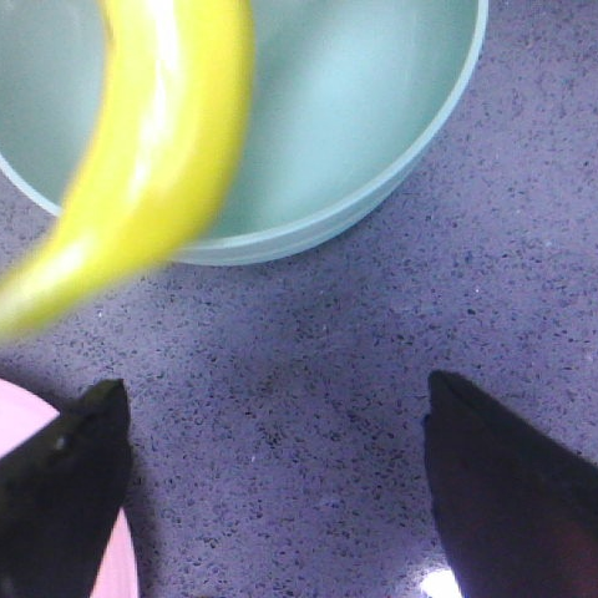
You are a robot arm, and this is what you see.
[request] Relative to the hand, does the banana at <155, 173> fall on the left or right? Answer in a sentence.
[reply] Relative to the gripper, the banana at <155, 173> is on the left.
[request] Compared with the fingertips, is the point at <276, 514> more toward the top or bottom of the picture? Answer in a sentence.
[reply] The point at <276, 514> is closer to the bottom edge than the fingertips.
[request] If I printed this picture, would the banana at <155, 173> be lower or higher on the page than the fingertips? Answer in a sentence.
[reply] The banana at <155, 173> is higher in the picture.
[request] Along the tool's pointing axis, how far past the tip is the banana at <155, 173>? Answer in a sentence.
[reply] Moving straight along its axis, the tool tip reaches the level of the banana at <155, 173> after 5.6 centimeters.
